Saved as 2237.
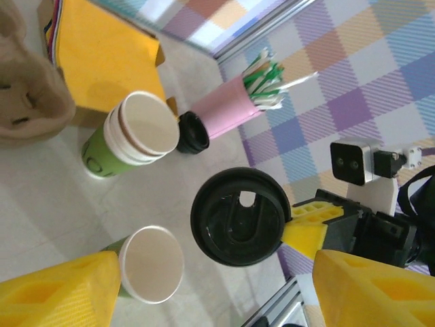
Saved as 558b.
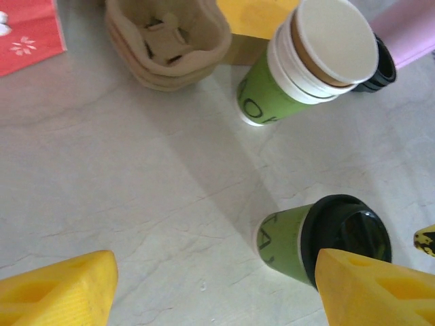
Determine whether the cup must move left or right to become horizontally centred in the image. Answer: left
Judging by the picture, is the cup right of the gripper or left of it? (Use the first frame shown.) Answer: left
